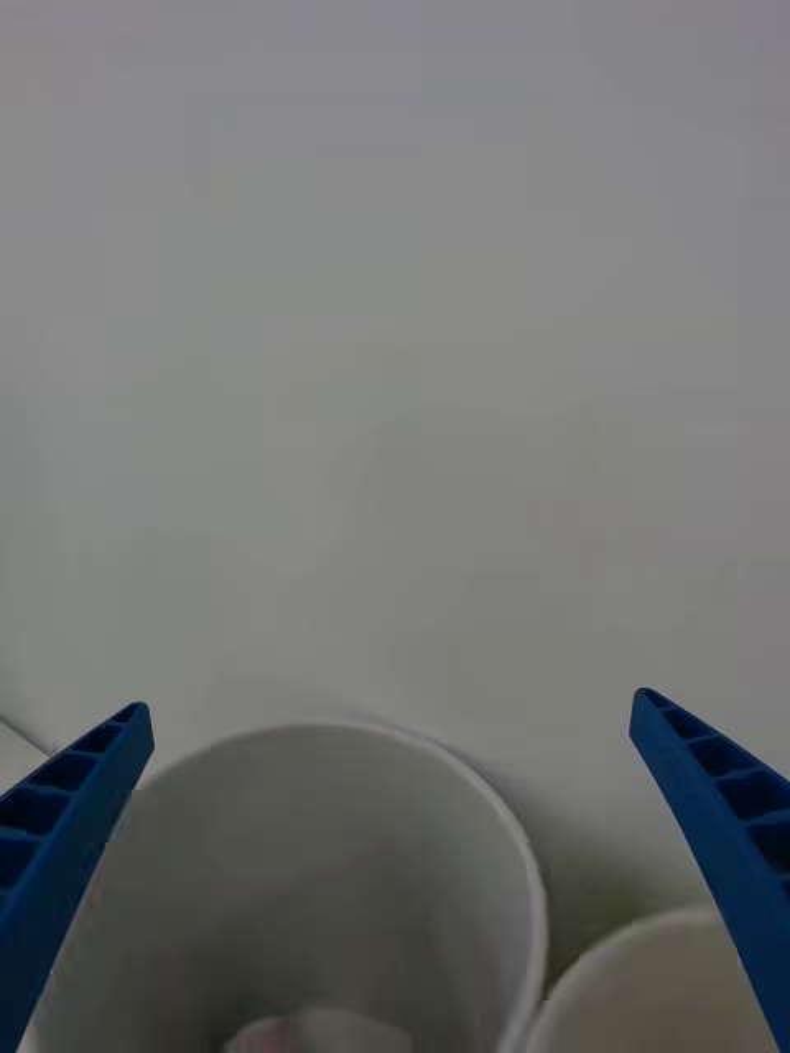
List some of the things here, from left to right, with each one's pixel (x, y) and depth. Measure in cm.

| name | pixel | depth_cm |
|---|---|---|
| white cup | [356, 867] | 37.6 |
| white cup | [675, 981] | 25.6 |

